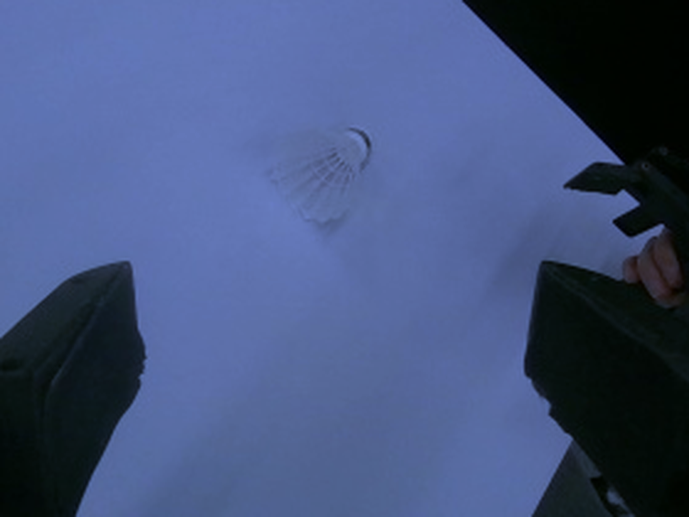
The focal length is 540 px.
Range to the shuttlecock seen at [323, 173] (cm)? 38.8
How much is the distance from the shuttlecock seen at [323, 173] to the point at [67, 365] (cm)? 33.0
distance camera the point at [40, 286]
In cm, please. 27.6
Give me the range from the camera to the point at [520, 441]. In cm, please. 38.0
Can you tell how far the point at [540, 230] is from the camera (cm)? 46.0
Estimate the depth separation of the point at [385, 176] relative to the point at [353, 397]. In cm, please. 7.6
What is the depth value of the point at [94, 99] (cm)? 33.0
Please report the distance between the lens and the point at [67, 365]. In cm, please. 6.8
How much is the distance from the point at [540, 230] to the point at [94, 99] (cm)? 35.5
